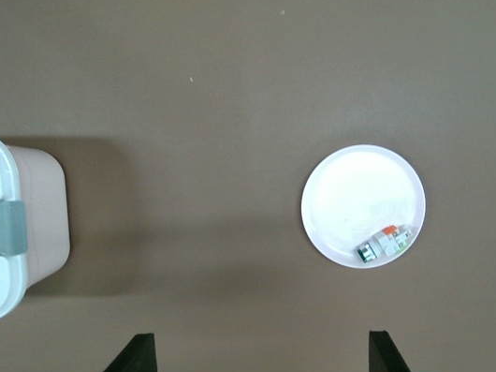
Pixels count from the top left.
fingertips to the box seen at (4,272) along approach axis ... 26.2 cm.
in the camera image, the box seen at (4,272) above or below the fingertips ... Above.
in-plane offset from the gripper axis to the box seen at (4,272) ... Left: 32.2 cm and down: 4.8 cm.
